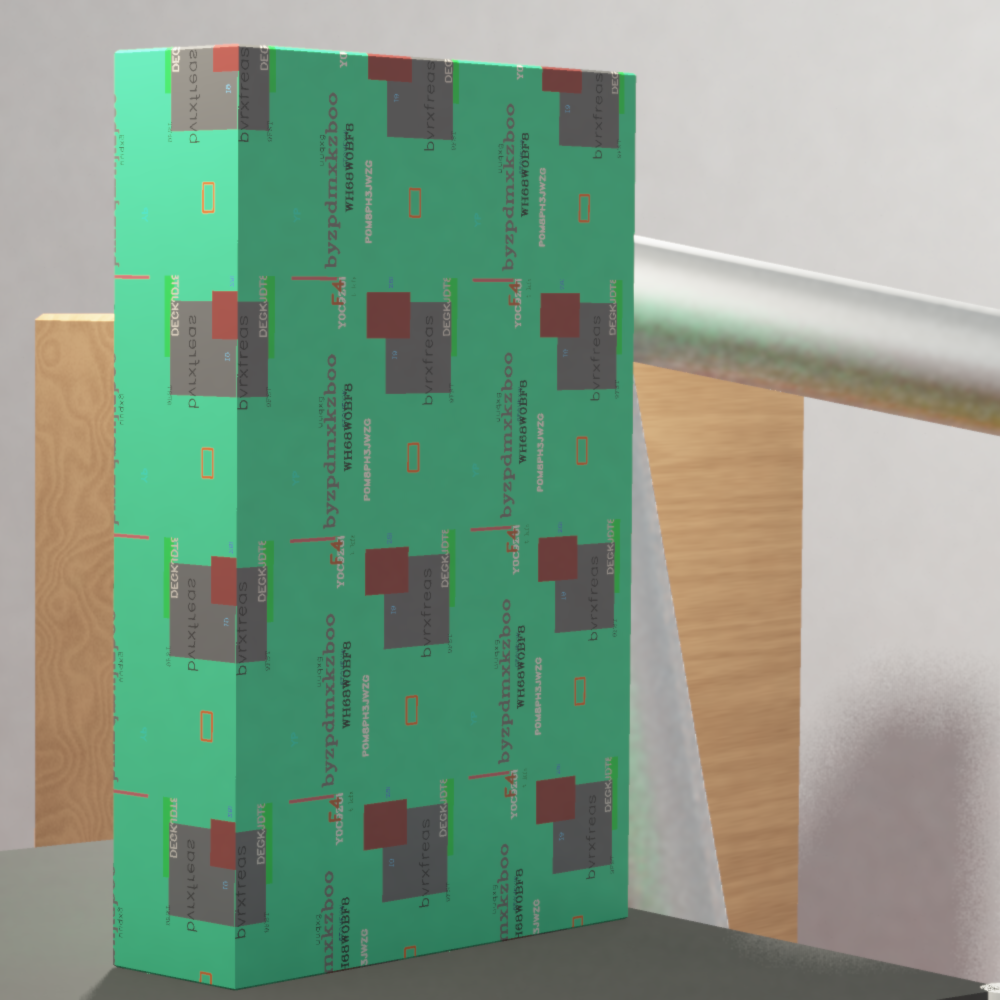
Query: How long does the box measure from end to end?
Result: around 29.4 cm
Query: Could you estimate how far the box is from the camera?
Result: It's roughly 118.0 cm from the lens.
